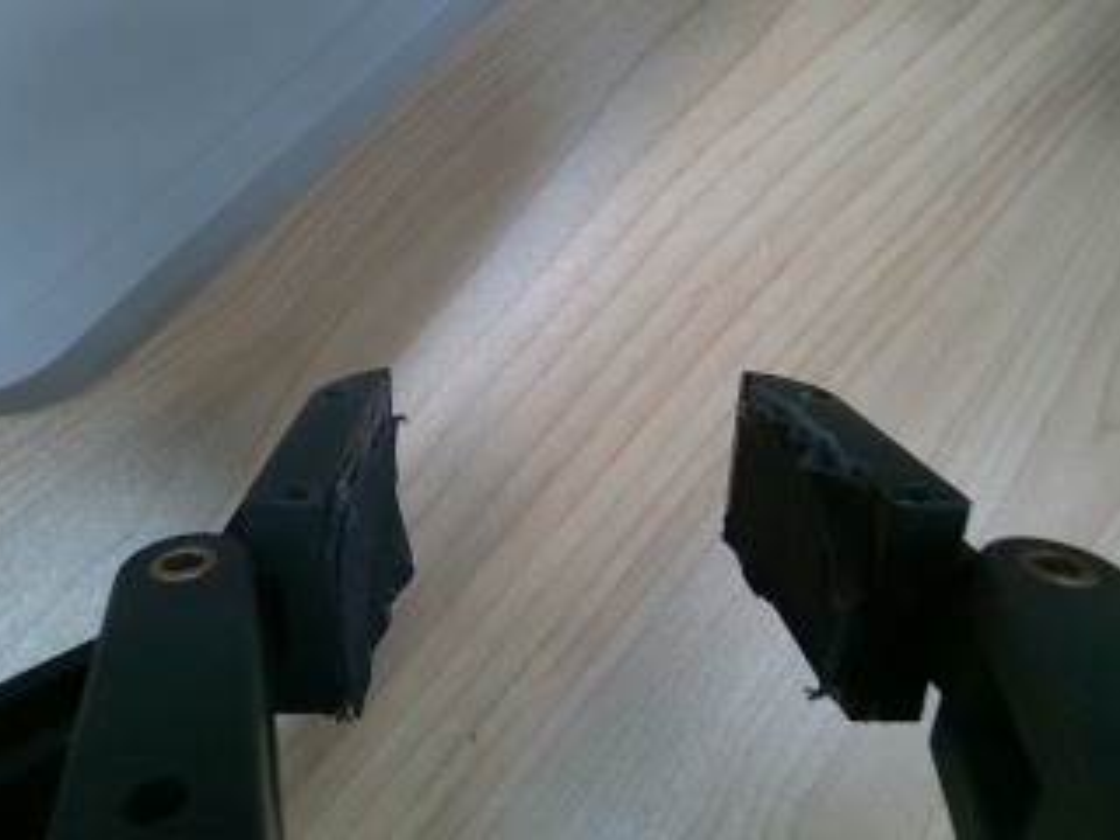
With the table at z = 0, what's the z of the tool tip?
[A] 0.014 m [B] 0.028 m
B
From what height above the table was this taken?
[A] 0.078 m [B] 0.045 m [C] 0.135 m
C
